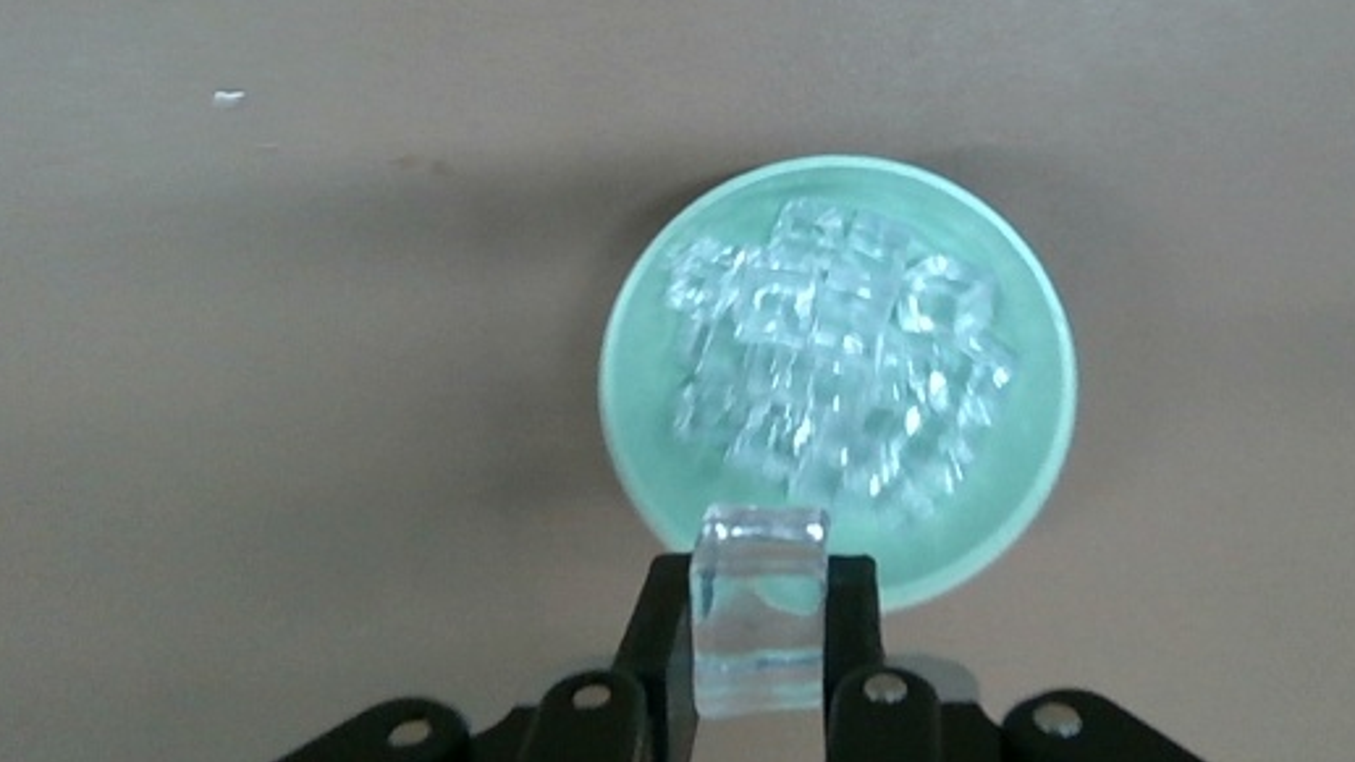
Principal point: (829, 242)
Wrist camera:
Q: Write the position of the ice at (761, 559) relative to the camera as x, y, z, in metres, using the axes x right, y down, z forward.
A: (-0.010, 0.047, 0.149)
